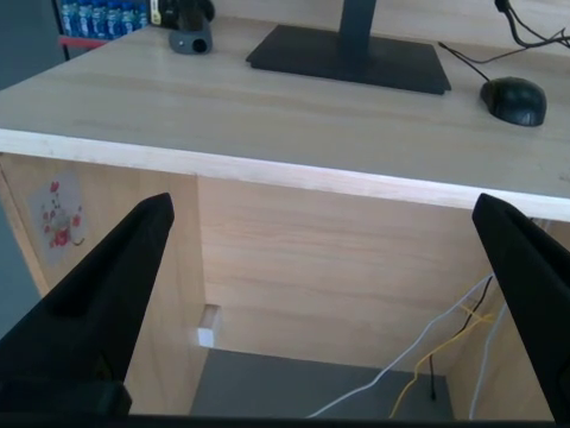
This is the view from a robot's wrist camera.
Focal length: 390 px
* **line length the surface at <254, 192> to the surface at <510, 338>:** 63.3 cm
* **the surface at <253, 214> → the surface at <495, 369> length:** 64.9 cm
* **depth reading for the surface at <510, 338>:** 80.2 cm
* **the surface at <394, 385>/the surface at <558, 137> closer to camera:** the surface at <558, 137>
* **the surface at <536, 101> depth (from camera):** 34.9 cm
